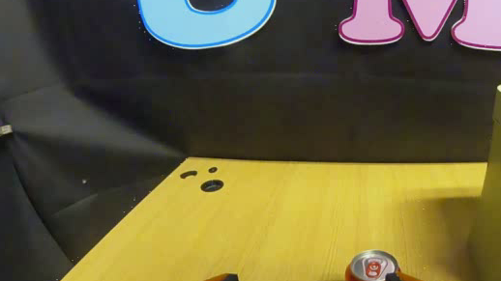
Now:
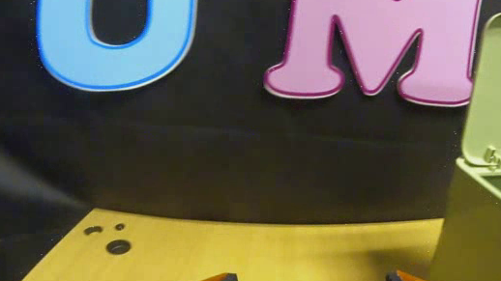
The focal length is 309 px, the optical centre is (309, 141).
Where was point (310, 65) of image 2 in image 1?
[375, 17]
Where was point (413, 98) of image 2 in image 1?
[466, 43]
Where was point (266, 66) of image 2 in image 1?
[339, 19]
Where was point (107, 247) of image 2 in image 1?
[202, 187]
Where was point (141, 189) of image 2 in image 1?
[234, 133]
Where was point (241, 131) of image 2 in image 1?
[321, 77]
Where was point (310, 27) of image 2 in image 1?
out of view
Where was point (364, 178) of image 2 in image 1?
[428, 118]
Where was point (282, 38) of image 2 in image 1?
out of view
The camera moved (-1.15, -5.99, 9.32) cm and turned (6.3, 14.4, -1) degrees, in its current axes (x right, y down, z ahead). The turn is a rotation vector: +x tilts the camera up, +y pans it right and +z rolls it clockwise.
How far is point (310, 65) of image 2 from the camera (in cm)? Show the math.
Same point in image 1: (375, 17)
Lens distortion: too large to triangulate
Estimated depth ≈ 44.5 cm
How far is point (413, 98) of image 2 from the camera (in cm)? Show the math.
Same point in image 1: (466, 43)
Lens distortion: too large to triangulate
Estimated depth ≈ 48.6 cm
